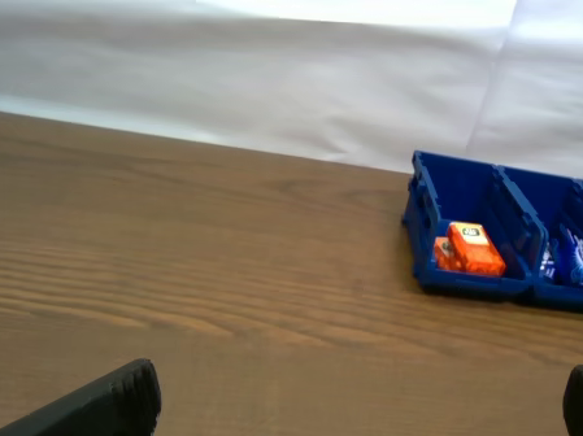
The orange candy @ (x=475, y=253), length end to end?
About 2.4 in, I think.
